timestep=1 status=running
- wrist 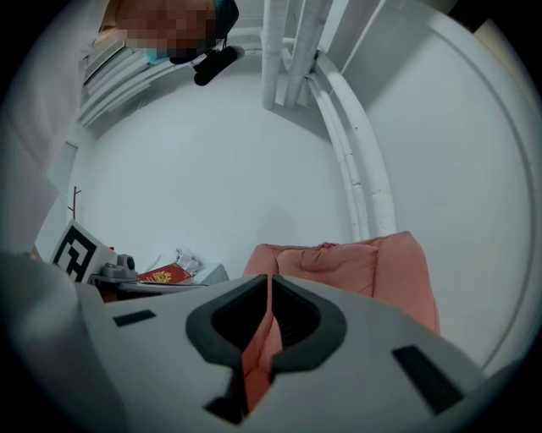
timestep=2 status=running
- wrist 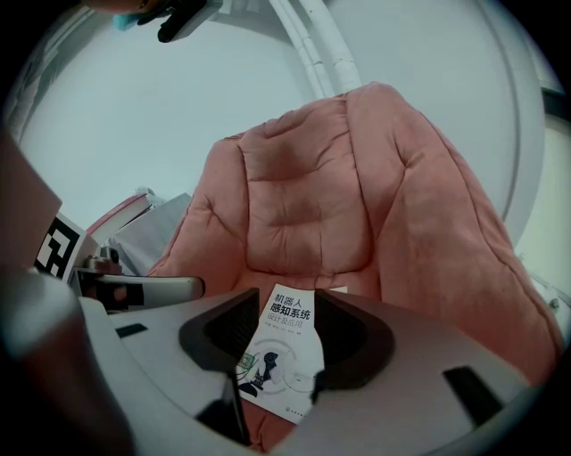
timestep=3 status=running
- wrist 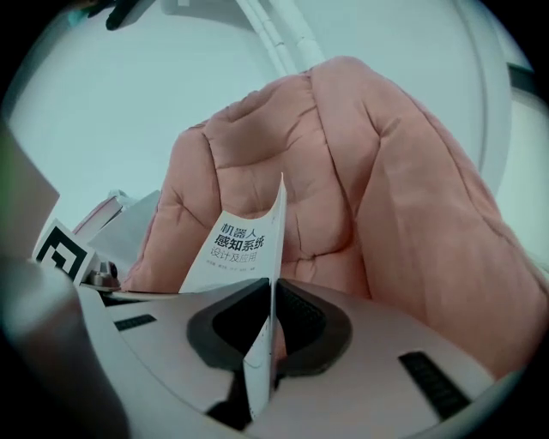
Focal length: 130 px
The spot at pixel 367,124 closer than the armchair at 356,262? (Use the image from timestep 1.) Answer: No
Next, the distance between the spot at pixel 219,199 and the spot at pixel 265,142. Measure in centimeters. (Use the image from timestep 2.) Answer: 22.3 cm
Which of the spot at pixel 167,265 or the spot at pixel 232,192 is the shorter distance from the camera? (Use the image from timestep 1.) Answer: The spot at pixel 167,265
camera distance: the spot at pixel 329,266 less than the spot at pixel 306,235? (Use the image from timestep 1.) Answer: Yes
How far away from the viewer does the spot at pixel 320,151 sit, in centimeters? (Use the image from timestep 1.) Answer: 95.9 cm
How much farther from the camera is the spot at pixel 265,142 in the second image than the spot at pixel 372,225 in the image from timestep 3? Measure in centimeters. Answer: 20.7 cm
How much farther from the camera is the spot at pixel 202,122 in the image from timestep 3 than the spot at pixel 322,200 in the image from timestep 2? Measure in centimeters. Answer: 5.4 cm
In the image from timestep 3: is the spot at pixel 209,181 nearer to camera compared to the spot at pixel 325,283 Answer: No
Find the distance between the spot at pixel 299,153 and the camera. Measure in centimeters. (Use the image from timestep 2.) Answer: 34.9 cm
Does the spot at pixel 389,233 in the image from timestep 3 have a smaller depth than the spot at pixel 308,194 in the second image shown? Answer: Yes
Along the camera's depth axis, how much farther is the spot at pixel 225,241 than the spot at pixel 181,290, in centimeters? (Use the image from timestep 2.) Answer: 25.6 cm
